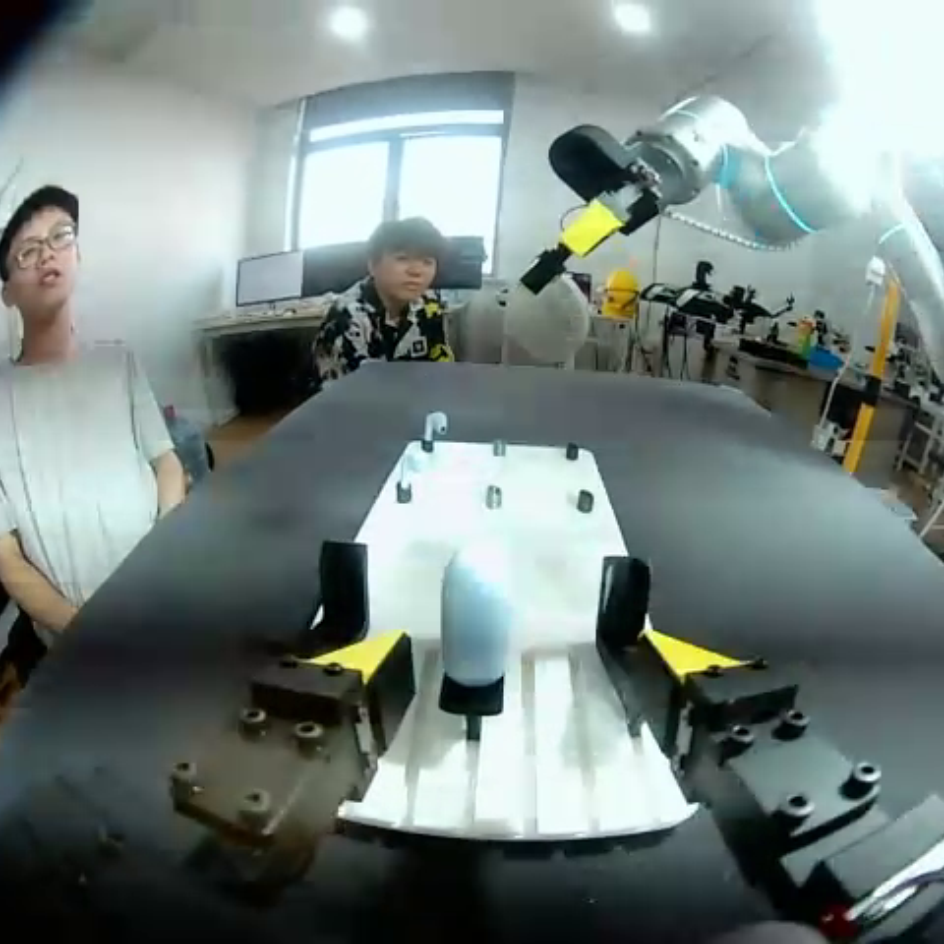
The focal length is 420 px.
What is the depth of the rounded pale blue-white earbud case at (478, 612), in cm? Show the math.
Real span: about 2.2 cm
Opposite edges: (441, 612), (512, 612)
Span in pixels = 512 - 441 = 71 px
Distance from the camera = focal length * real span / span in pixels = 420 * 2.2 / 71 = 13.0 cm
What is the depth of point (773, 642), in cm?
17.4
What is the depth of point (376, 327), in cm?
100.3
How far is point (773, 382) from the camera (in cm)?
132.7
